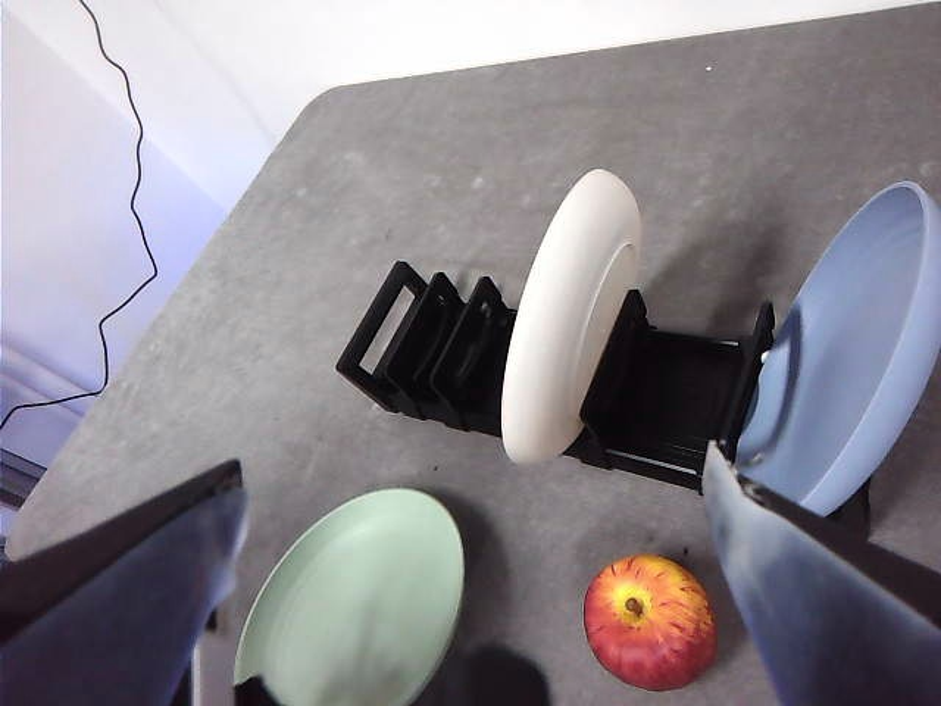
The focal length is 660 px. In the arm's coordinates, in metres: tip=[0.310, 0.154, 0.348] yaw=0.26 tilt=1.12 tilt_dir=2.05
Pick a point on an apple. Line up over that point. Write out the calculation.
Apple: at (649, 614)
Going straight down, the gripper lands: below the image
Offset right in the image ≈ -0.020 m
Offset up in the image ≈ 0.061 m
Image right, in the arm's axes = (cos(yaw), sin(yaw)) = (cos(0.26), sin(0.26)) = (0.966, 0.257)
Image up, in the arm's axes = (-sin(yaw), cos(yaw)) = (-0.257, 0.966)
Move = offset right × image right + offset up × image up = -0.020 × (0.966, 0.257) + 0.061 × (-0.257, 0.966) = (-0.035, 0.054) m
Target = tip + move = (0.310, 0.154) + (-0.035, 0.054) = (0.275, 0.208) m
Length of the move = √((-0.035)² + 0.054²) = 0.064 m
Already lined up (within 0.02 m)? 0.064 ≥ 0.02, so no
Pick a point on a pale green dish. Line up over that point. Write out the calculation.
Pale green dish: at (350, 621)
Going straight down, the gripper lands: below the image
Offset right in the image ≈ -0.257 m
Offset up in the image ≈ 0.106 m
Image right, in the arm's axes = (cos(yaw), sin(yaw)) = (cos(0.26), sin(0.26)) = (0.966, 0.257)
Image up, in the arm's axes = (-sin(yaw), cos(yaw)) = (-0.257, 0.966)
Move = offset right × image right + offset up × image up = -0.257 × (0.966, 0.257) + 0.106 × (-0.257, 0.966) = (-0.276, 0.036) m
Target = tip + move = (0.310, 0.154) + (-0.276, 0.036) = (0.034, 0.190) m
Length of the move = √((-0.276)² + 0.036²) = 0.278 m
Already lined up (within 0.02 m)? 0.278 ≥ 0.02, so no
